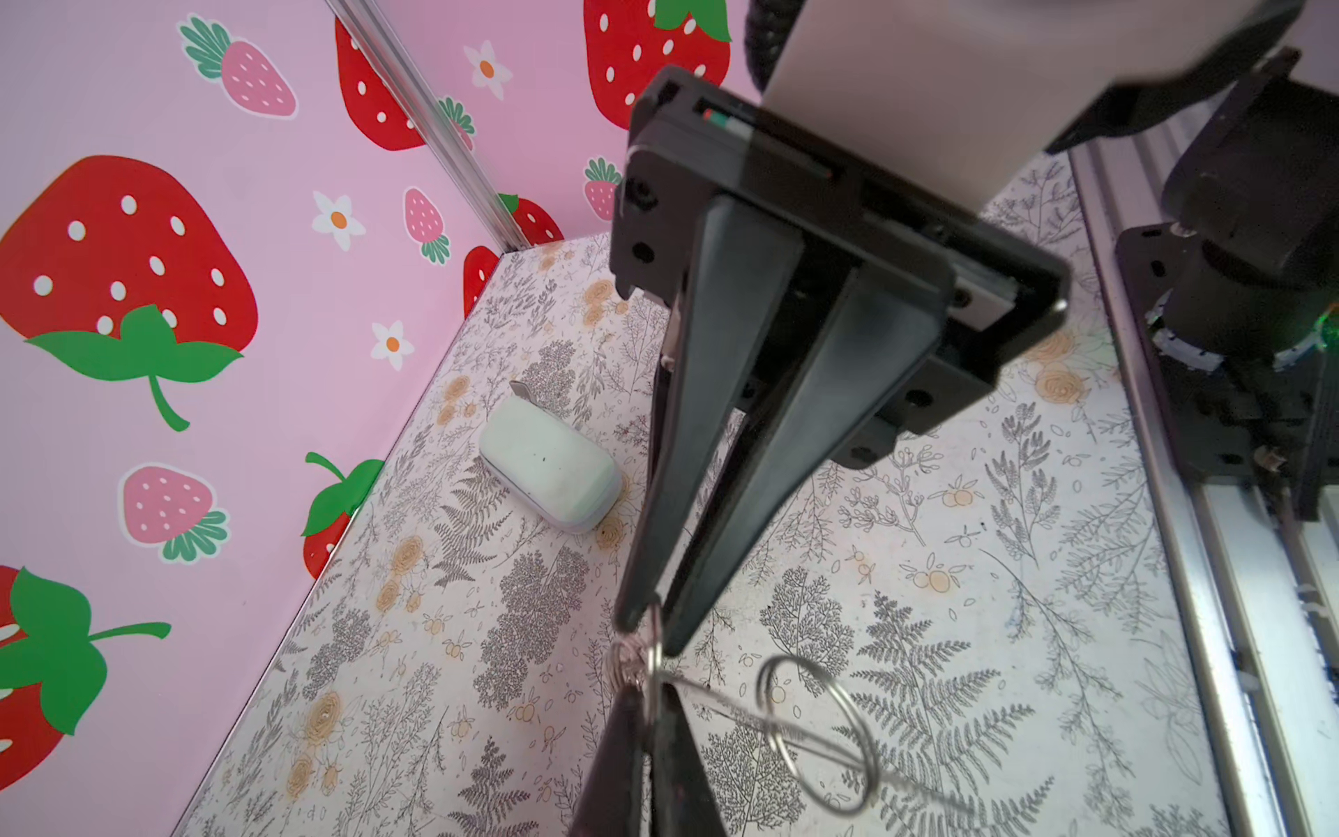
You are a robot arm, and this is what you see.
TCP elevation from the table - 9.4 inches
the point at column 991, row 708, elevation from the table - 0.0 inches
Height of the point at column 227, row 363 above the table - 6.9 inches
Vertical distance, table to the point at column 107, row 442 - 8.1 inches
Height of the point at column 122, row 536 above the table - 6.2 inches
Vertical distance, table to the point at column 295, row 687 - 0.0 inches
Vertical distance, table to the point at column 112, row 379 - 9.1 inches
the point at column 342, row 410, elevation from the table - 2.3 inches
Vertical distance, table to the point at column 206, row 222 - 10.2 inches
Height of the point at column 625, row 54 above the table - 6.4 inches
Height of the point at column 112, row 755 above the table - 2.6 inches
